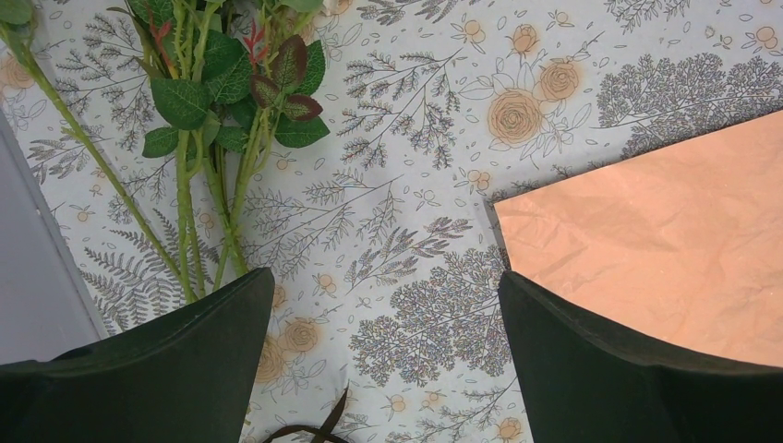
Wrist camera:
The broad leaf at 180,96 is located 0.187 meters from the end effector's fingertips.
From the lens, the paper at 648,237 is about 0.290 meters away.
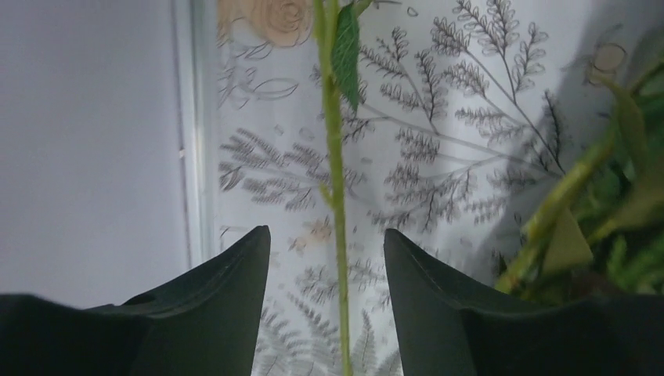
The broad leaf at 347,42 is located 0.079 meters from the end effector's fingertips.
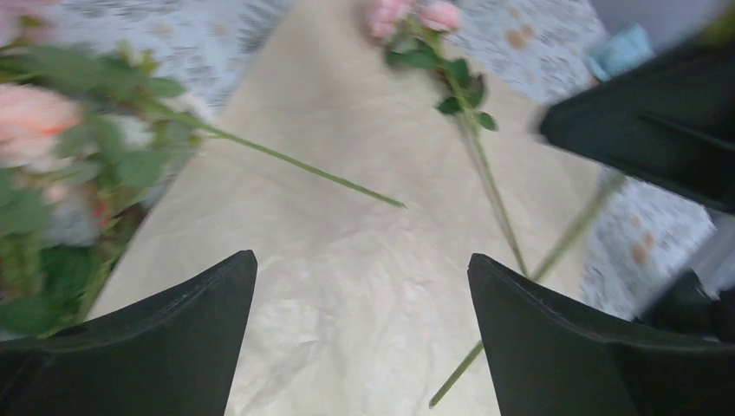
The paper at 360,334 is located 0.275 meters from the end effector's fingertips.
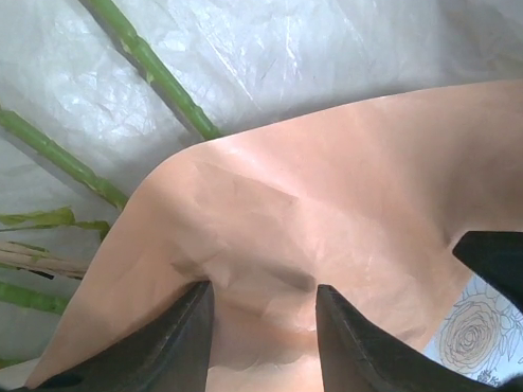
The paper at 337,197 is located 0.039 meters from the end effector's fingertips.
